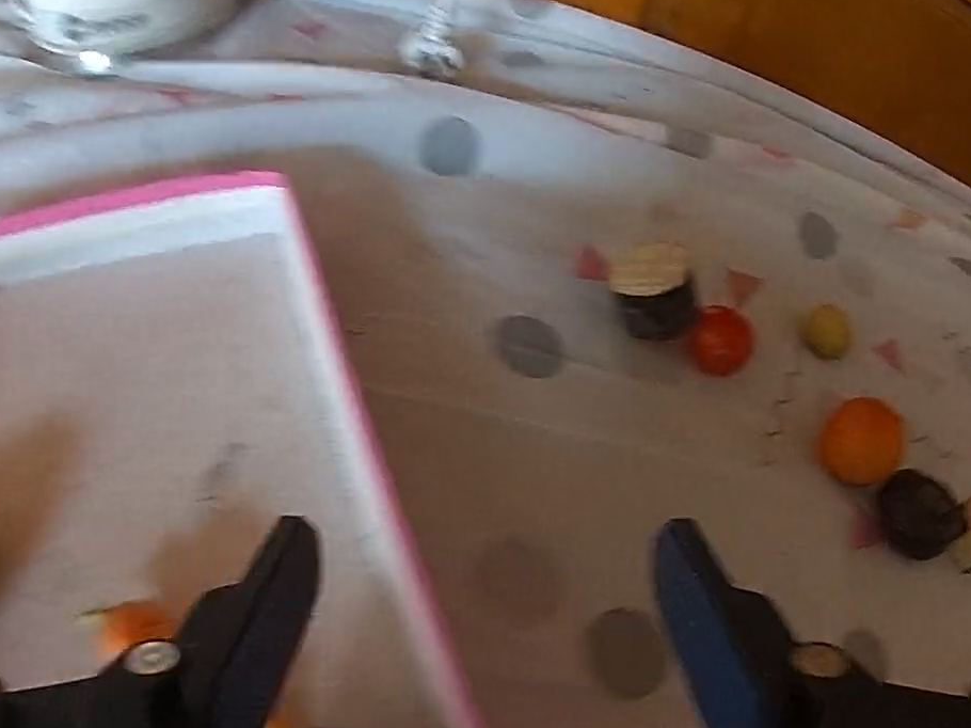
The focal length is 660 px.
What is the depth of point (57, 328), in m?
0.211
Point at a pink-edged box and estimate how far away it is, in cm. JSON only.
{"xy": [241, 394], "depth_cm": 21.4}
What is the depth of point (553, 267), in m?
0.285
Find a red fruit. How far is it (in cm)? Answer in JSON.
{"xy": [721, 339], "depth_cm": 26.1}
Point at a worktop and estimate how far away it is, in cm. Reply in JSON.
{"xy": [490, 273], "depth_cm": 27.4}
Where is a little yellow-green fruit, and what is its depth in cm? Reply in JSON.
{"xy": [825, 332], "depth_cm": 29.3}
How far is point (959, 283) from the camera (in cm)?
35.9
